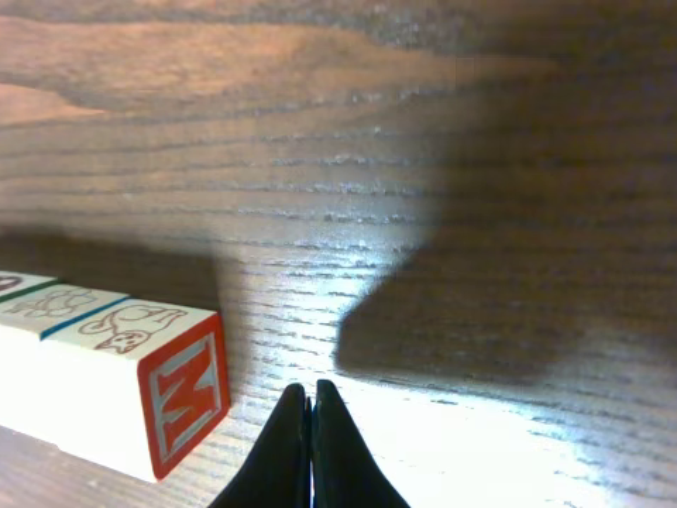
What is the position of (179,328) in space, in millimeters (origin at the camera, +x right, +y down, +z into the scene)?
(-37, 17, 104)

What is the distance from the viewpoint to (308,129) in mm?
94

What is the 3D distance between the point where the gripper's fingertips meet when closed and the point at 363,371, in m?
0.018

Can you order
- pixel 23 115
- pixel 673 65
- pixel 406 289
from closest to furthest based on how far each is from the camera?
pixel 673 65 < pixel 406 289 < pixel 23 115

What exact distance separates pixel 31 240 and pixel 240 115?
8.5 cm

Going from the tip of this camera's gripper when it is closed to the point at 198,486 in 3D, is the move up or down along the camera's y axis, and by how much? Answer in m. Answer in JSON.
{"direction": "down", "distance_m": 0.035}

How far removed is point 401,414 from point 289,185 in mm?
56

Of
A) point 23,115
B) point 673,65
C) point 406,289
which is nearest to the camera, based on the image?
point 673,65

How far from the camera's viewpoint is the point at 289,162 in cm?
9.7

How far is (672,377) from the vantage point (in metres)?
0.082

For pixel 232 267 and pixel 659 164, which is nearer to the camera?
pixel 659 164

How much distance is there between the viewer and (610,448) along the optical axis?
0.089 meters

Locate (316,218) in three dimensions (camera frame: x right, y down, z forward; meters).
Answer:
(-0.005, -0.008, 0.098)

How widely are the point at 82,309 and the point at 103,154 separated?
0.133 feet

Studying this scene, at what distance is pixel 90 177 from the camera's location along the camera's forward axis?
118 mm

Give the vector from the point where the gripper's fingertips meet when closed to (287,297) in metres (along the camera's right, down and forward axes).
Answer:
(-0.004, -0.025, 0.011)

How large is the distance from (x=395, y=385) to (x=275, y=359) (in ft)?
0.097

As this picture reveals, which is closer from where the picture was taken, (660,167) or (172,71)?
(660,167)

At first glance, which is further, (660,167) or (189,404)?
(189,404)

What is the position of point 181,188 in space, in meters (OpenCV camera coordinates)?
(-0.038, -0.016, 0.109)

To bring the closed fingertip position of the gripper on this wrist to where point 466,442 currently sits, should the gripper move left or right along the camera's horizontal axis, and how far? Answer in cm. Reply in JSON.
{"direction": "right", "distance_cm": 3.5}

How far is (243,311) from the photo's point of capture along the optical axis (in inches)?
4.37

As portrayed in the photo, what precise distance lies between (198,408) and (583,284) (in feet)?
0.282

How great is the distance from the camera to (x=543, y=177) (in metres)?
0.081

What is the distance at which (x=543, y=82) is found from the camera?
7.8cm

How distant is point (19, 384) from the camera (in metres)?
0.104

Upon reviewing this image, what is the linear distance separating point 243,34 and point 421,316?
69 mm
